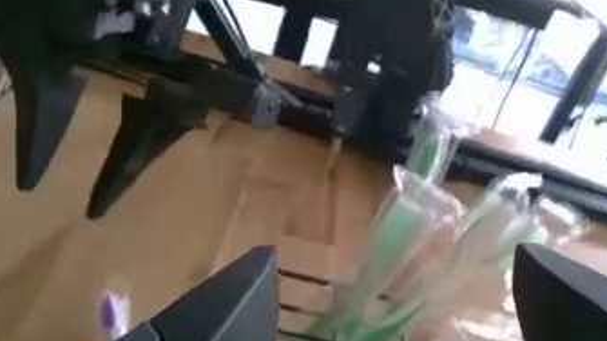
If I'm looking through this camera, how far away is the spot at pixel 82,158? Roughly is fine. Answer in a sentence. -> The depth is 493 millimeters.
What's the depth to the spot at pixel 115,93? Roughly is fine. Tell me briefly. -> 590 millimeters or so.
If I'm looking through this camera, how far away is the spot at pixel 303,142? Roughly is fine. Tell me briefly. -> Maybe 617 millimeters.
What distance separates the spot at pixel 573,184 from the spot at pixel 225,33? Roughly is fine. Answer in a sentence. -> I get 448 millimeters.
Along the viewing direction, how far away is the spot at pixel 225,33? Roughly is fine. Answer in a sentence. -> It's 595 millimeters away.
